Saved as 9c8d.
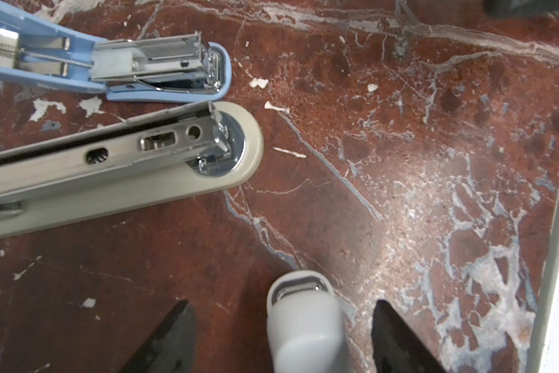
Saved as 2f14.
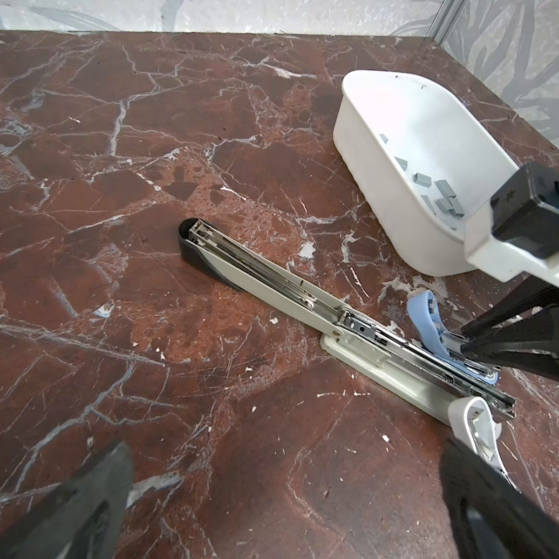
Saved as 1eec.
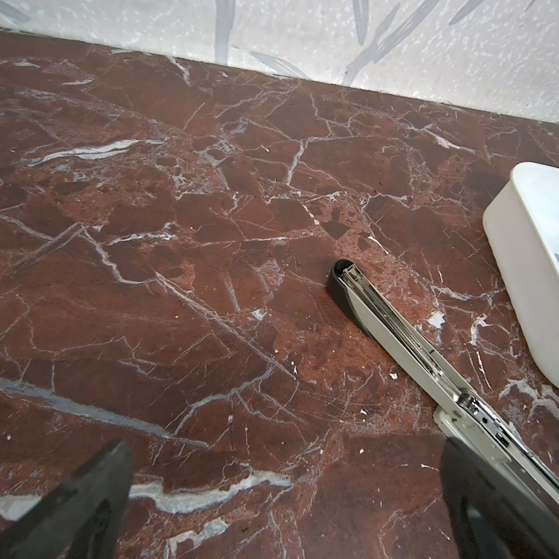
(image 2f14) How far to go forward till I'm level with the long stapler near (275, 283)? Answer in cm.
15.2 cm ahead.
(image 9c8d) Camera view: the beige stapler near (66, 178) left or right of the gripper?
For the beige stapler near (66, 178), it's left.
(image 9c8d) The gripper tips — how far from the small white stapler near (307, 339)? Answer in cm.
1.0 cm.
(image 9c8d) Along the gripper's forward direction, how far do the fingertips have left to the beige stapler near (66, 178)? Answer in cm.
The beige stapler near (66, 178): 3.3 cm.
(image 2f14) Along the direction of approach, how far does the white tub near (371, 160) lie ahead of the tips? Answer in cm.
27.3 cm or so.
